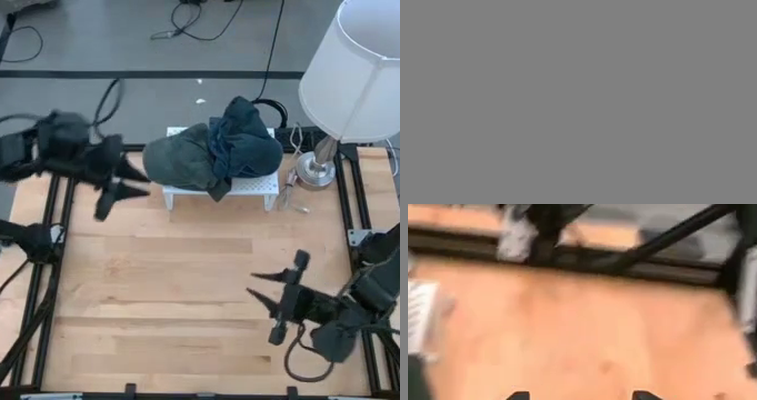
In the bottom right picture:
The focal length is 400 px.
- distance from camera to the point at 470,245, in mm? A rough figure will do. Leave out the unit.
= 755
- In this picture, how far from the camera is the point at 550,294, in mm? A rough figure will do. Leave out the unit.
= 722
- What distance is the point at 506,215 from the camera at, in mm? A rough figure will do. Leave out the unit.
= 848
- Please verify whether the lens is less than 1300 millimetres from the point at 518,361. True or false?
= true
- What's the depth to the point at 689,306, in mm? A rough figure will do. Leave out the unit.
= 775
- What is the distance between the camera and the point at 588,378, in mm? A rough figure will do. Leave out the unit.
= 598
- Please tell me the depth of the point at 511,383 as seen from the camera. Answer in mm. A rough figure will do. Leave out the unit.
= 559
